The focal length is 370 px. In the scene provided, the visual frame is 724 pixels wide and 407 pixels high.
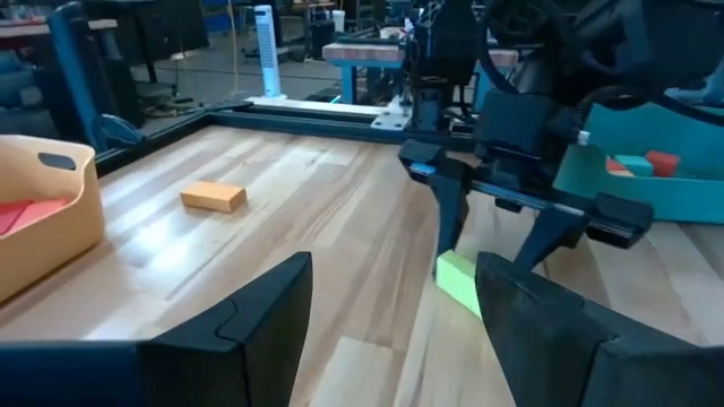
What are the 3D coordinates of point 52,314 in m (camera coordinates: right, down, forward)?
(-0.221, 0.077, 0.257)

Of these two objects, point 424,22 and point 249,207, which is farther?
point 424,22

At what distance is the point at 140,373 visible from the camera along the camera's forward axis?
0.116 ft

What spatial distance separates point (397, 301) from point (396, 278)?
0.96 inches

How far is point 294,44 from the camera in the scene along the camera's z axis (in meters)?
5.396

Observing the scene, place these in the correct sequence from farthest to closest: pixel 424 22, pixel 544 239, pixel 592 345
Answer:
pixel 424 22
pixel 544 239
pixel 592 345

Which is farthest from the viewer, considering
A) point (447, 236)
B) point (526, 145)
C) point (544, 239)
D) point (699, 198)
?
point (699, 198)

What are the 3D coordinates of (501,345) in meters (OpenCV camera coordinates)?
(0.034, 0.034, 0.090)

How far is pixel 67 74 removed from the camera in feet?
4.990

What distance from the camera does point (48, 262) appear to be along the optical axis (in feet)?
0.938

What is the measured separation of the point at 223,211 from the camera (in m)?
0.379

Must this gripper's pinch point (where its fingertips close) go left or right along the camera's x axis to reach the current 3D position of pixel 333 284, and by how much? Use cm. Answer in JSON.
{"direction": "left", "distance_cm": 3.4}

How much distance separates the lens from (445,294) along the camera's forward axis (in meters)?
0.274

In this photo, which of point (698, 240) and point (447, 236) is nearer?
point (447, 236)

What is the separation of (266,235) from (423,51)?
0.979ft

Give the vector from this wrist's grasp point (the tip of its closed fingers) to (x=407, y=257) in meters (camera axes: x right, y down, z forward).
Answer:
(0.027, 0.024, 0.202)

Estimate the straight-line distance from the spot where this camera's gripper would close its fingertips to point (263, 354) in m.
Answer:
0.052

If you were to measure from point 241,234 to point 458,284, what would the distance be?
0.659 feet

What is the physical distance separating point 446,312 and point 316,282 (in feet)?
0.330

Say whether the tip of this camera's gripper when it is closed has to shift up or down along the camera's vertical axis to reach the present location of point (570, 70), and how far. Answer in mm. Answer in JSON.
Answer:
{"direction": "up", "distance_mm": 109}

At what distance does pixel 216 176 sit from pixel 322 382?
316 millimetres

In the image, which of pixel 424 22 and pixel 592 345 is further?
pixel 424 22

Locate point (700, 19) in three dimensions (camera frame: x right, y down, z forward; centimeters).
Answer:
(17.9, -10.0, 19.4)

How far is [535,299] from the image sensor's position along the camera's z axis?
0.249 ft

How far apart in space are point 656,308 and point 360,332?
0.214m

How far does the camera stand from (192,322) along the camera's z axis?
64mm

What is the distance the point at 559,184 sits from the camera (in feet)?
1.202
